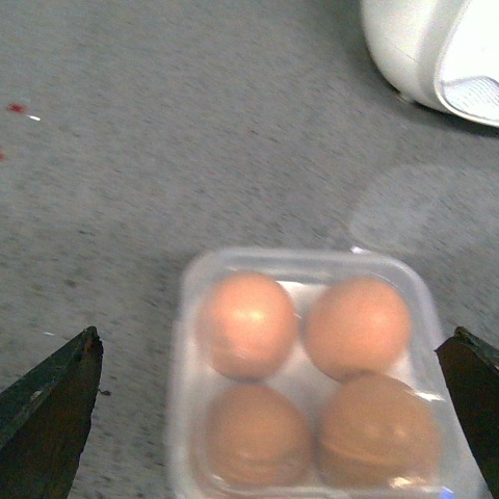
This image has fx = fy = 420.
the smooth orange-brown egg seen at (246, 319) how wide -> 0.036 m
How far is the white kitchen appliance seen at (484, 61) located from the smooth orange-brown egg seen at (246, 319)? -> 0.254 m
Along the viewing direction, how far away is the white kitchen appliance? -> 0.271 m
